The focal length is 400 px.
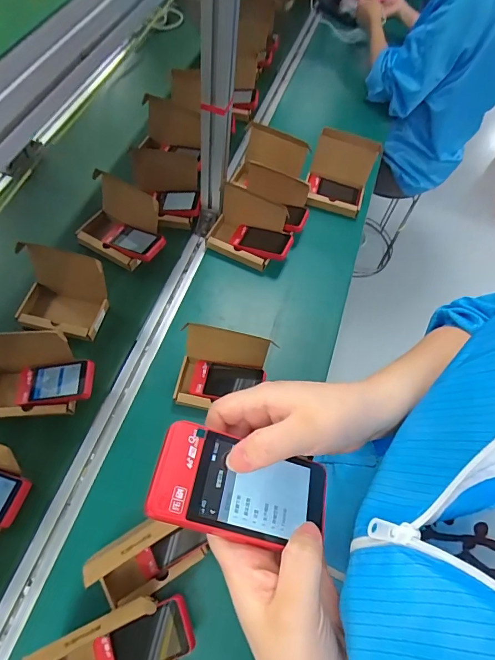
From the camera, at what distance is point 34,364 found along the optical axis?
0.676 m

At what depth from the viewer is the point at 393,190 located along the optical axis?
4.558 ft

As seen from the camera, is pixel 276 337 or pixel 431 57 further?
pixel 431 57

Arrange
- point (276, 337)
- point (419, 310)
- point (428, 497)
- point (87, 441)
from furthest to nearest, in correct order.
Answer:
1. point (419, 310)
2. point (276, 337)
3. point (87, 441)
4. point (428, 497)

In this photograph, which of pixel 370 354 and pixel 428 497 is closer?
pixel 428 497

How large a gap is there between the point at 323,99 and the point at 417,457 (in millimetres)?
1509

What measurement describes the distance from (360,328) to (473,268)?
72.8cm

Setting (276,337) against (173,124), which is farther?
(173,124)

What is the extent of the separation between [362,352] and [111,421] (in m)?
2.163

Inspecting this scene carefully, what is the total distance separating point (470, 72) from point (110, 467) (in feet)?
3.950

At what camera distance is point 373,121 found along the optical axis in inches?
50.17

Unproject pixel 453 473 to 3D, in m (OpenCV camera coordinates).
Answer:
(0.120, 0.084, 0.232)

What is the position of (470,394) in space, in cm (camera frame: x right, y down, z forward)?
(13.7, 4.0, 24.6)

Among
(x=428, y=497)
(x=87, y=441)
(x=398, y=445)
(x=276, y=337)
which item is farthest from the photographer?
(x=276, y=337)

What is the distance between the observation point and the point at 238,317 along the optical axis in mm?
783

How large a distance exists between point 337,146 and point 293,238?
0.294 m

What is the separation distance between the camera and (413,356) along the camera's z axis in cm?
35.4

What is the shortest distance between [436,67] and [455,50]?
0.050m

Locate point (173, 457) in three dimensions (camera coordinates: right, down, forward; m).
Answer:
(-0.048, 0.083, 0.259)

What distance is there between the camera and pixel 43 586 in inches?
21.68

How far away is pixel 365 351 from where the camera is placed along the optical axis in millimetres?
2592

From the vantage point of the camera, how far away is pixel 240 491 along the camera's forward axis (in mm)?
264

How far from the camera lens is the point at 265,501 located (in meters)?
0.267
